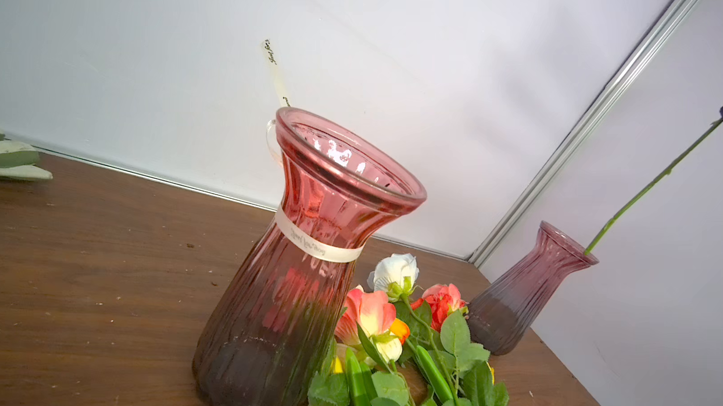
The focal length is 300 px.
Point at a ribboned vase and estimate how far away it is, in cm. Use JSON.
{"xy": [297, 279], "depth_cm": 19.0}
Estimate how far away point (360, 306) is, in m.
0.324
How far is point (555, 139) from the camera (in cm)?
74.4
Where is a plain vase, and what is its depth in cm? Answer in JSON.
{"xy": [524, 289], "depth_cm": 49.0}
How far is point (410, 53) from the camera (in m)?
0.491
